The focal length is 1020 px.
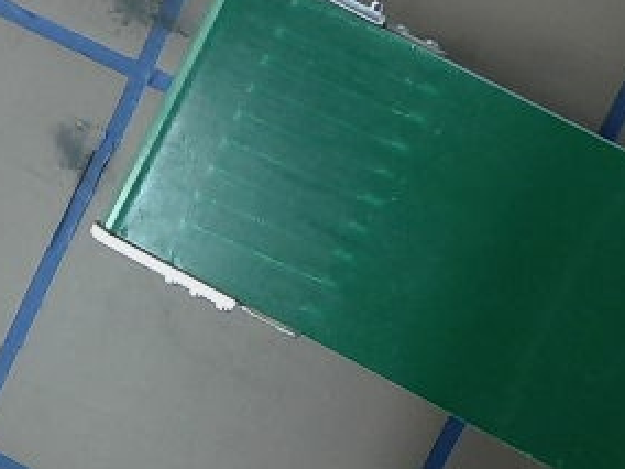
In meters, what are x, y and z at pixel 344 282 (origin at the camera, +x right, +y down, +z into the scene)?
(0.015, 0.023, 0.492)

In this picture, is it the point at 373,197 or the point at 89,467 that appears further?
the point at 89,467

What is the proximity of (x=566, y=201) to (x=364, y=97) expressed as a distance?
0.11 metres

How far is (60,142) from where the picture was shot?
566 millimetres

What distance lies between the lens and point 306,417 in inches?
22.71

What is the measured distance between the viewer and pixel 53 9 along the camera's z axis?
557mm

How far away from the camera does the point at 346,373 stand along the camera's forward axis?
0.57 meters

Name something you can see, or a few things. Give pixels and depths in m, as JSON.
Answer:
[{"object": "belt", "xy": [430, 260], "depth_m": 0.489}]

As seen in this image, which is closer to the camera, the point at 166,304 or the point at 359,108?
the point at 359,108

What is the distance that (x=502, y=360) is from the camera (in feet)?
1.61

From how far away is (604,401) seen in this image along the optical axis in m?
0.49

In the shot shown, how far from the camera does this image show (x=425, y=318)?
49.2 centimetres

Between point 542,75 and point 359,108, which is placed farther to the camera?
point 542,75

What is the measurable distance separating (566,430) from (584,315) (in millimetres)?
55

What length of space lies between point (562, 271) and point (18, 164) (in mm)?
300

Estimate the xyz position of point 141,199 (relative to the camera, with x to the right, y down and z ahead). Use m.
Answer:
(-0.083, -0.017, 0.494)

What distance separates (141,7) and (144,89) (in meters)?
0.04

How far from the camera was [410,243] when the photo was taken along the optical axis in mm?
488
